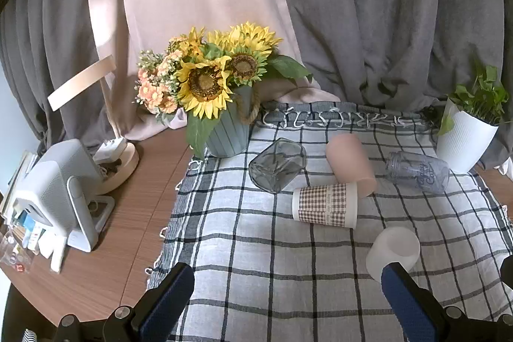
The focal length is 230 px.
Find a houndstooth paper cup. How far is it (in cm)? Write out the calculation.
Position in the image: (328, 204)
Edge pixels: (292, 205), (357, 205)
Span in the image = 357 − 292 = 65 px
Real span ≈ 9.3 cm
Distance = focal length × real span / span in the image = 230 × 9.3 / 65 = 32.9 cm
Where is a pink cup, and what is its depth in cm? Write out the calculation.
Position in the image: (349, 162)
Edge pixels: (334, 174), (368, 157)
Span in the image = √((368 − 334)² + (174 − 157)²) = 38 px
Real span ≈ 6.6 cm
Distance = focal length × real span / span in the image = 230 × 6.6 / 38 = 39.9 cm
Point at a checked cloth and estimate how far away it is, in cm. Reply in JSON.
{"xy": [287, 325], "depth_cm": 25.7}
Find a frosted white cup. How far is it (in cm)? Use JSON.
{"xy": [396, 244], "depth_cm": 25.8}
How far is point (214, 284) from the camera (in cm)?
29.4
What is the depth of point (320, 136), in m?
0.52
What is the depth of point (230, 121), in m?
0.41
